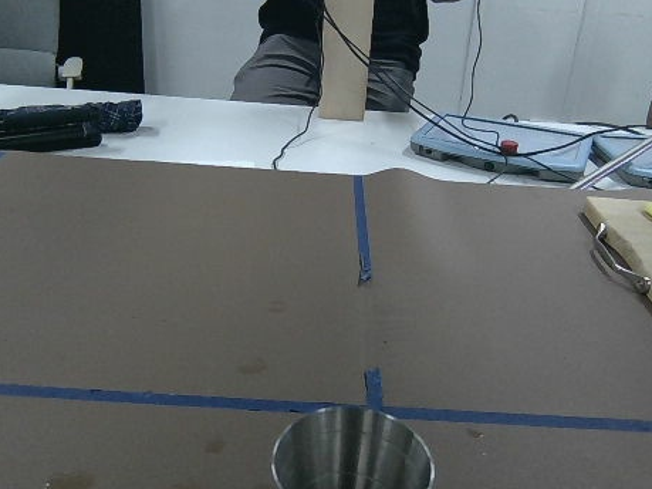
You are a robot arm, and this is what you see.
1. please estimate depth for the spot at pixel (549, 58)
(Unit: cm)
About 255.8 cm
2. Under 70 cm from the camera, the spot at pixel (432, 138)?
No
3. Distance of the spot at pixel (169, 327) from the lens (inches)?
About 17.7 in
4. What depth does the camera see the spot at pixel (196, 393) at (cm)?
About 39.1 cm
